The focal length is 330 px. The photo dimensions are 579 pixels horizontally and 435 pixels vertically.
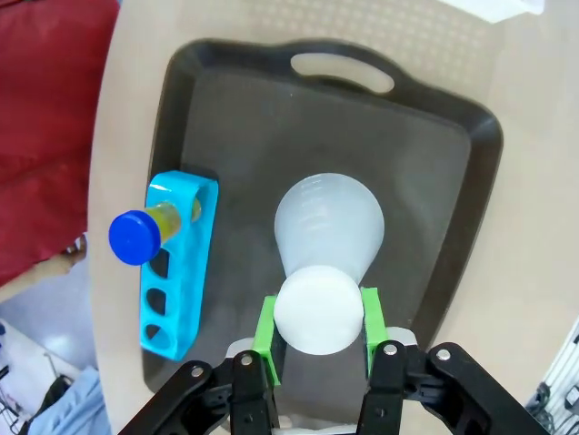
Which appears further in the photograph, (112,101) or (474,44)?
(112,101)

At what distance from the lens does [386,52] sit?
249 mm

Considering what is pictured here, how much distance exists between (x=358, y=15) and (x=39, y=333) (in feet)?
8.063

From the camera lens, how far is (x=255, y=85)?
267 millimetres

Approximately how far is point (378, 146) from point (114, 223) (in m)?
0.210

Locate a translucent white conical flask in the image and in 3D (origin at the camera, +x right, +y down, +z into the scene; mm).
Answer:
[328, 226], at (21, 5, 179)

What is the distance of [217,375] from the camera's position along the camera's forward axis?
0.326 ft

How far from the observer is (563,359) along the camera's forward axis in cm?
43.3

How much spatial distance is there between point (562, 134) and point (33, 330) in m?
2.640

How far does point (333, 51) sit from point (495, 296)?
279 millimetres

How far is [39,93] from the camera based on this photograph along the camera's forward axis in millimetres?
247

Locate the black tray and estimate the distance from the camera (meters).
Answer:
(435, 154), 0.262 meters

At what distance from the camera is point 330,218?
18.6cm

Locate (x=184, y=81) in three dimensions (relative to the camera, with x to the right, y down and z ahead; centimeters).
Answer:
(-9.1, -11.8, 26.1)

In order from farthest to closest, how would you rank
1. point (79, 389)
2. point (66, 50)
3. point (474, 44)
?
point (79, 389), point (66, 50), point (474, 44)

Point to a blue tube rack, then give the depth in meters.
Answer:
(178, 273), 0.256 meters

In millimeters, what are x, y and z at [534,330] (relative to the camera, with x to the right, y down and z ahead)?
(282, 129, 290)

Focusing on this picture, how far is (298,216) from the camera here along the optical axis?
0.659 feet

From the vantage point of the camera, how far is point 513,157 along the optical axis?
0.831 feet
